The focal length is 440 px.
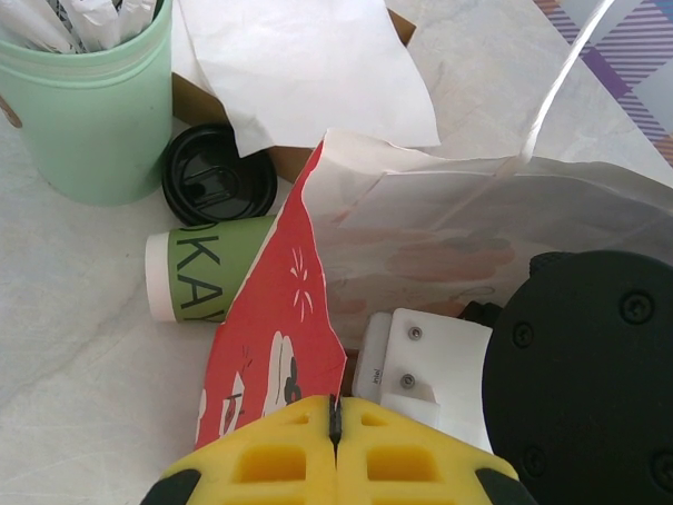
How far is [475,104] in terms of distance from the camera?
1.709 ft

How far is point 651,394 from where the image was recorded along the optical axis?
0.079 meters

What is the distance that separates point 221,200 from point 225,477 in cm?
31.4

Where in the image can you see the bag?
(276, 323)

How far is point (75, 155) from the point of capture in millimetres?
283

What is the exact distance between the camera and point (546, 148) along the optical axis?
533 mm

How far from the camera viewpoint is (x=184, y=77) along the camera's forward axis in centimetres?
35.9

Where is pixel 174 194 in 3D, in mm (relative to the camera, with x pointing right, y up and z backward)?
(-123, 44, -330)

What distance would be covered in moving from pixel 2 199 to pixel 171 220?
120mm

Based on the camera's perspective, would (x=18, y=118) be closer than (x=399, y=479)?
No

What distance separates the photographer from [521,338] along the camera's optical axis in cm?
10.9

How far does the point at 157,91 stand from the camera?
0.275m

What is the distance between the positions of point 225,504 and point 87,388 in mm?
289

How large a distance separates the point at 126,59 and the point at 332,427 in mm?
230

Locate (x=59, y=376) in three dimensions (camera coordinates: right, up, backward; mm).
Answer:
(-188, -84, -292)

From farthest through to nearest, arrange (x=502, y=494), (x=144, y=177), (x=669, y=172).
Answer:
(x=669, y=172) → (x=144, y=177) → (x=502, y=494)

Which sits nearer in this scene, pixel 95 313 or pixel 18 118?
pixel 18 118

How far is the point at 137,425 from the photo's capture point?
0.296m
